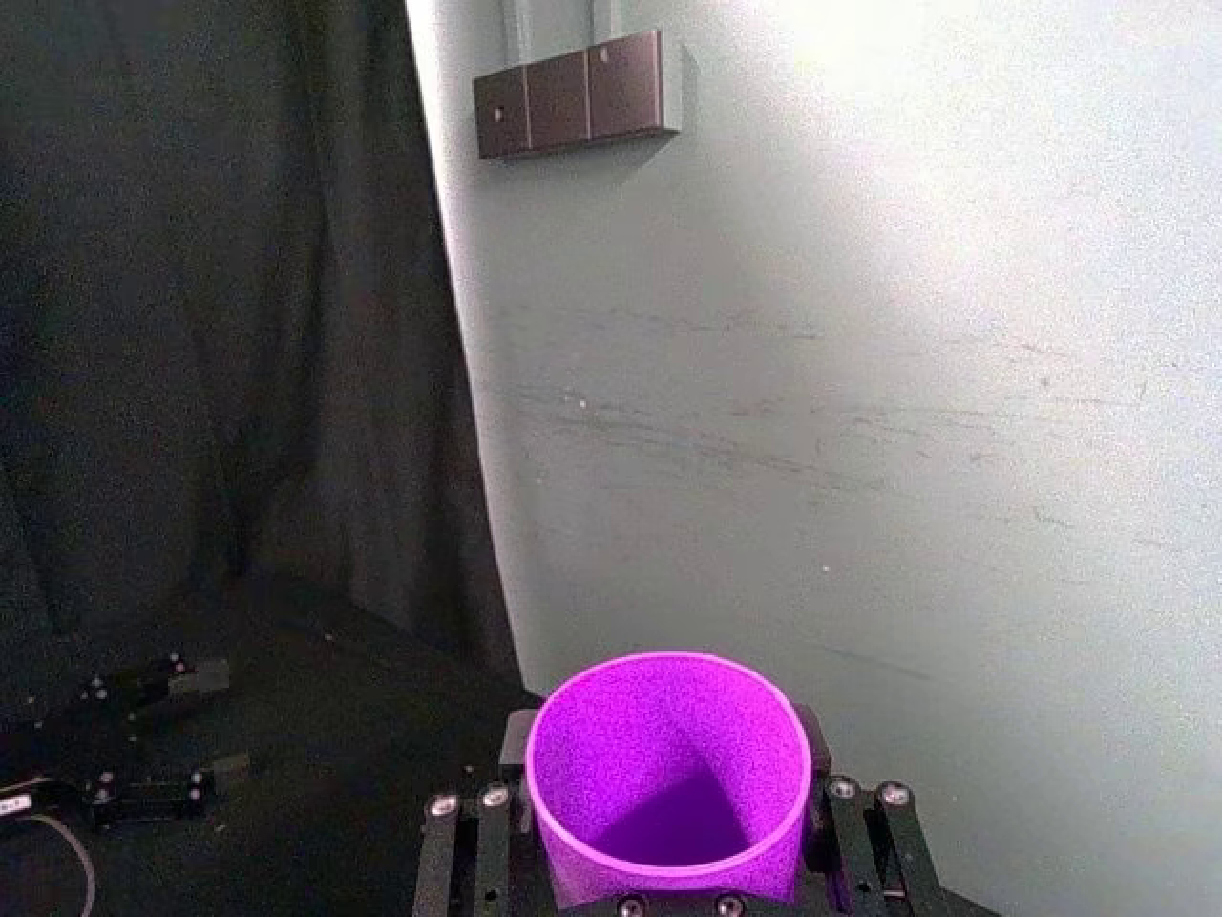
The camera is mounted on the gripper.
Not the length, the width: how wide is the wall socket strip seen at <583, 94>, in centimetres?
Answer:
Roughly 9.2 cm.
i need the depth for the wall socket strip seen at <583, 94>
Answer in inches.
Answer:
Roughly 30.5 in.
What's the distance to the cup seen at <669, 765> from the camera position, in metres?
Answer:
Roughly 0.157 m.
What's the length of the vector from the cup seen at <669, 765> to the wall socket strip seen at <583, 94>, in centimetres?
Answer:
Roughly 76.0 cm.
